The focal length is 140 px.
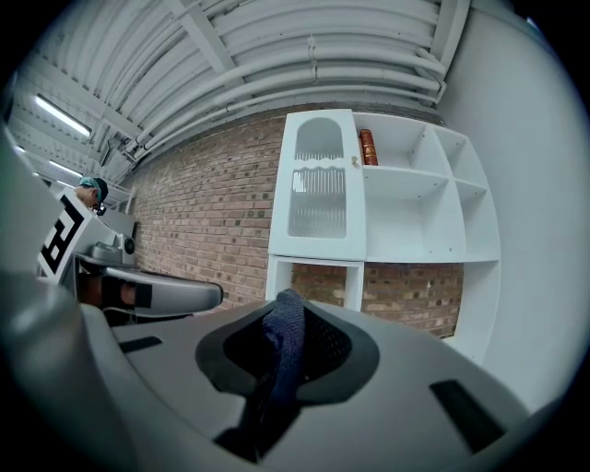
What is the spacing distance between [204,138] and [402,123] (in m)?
1.73

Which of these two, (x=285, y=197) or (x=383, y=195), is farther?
(x=383, y=195)

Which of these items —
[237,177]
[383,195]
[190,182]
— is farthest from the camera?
[190,182]

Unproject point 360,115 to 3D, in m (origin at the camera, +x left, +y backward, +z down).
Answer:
(-0.302, -0.481, -0.530)

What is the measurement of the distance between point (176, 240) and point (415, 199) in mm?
1680

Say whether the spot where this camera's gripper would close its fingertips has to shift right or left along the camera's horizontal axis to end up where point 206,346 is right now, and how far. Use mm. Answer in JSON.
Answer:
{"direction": "left", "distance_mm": 26}

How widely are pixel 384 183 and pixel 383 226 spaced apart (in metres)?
0.21

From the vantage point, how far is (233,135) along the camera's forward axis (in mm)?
1058

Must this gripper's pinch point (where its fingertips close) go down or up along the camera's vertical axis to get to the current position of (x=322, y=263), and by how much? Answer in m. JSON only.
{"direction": "down", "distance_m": 0.038}

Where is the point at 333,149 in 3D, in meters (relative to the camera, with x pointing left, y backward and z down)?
(-0.146, -0.460, -0.308)

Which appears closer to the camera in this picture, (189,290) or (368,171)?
(189,290)

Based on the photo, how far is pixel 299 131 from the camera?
508 millimetres

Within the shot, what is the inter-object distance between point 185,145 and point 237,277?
5.639 ft

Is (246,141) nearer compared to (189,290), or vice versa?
(189,290)

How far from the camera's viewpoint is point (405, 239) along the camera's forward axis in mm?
572

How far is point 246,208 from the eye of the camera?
862 millimetres

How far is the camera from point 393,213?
1.988 feet

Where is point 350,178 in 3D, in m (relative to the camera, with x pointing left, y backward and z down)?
(-0.186, -0.419, -0.179)

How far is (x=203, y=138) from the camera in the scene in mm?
1185

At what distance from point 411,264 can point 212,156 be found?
1676mm

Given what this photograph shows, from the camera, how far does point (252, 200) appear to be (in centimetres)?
86.6

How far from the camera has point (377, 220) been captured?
24.33 inches

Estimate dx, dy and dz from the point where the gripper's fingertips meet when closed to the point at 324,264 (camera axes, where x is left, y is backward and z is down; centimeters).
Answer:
(-9.8, -30.2, 4.1)

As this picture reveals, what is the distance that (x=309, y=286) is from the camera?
2.269 feet

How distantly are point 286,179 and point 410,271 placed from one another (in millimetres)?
756

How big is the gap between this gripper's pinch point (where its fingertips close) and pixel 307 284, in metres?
0.63

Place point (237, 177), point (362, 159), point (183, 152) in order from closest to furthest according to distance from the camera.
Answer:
point (362, 159) → point (237, 177) → point (183, 152)
